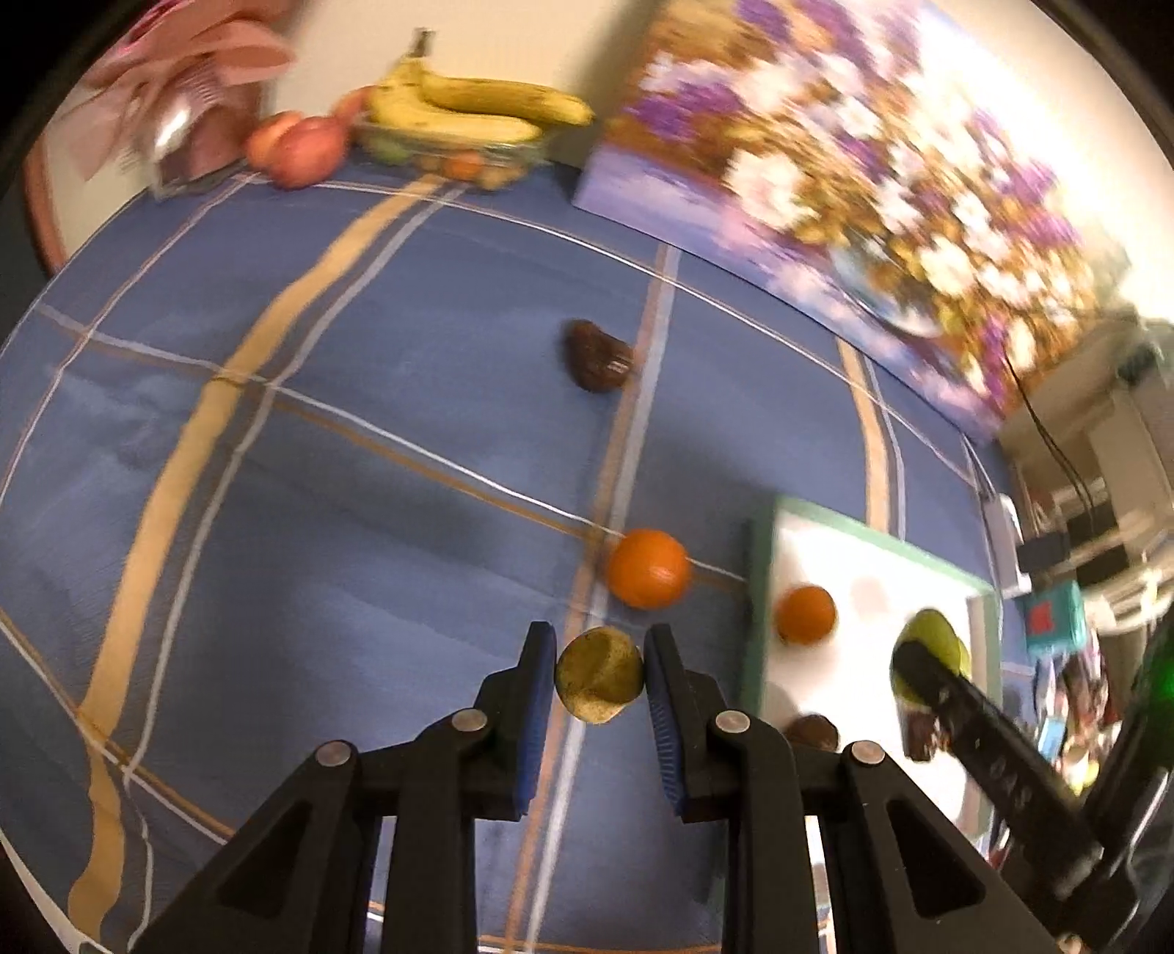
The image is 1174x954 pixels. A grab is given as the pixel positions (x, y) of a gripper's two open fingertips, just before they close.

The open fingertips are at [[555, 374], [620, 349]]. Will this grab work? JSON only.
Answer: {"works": true}

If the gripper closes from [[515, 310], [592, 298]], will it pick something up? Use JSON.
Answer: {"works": false, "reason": "misses"}

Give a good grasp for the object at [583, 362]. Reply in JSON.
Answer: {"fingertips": [[547, 344], [641, 380]]}

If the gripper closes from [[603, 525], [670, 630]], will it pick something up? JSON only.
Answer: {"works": true}

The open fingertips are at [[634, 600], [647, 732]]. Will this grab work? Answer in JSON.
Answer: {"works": false, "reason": "finger_hits_object"}

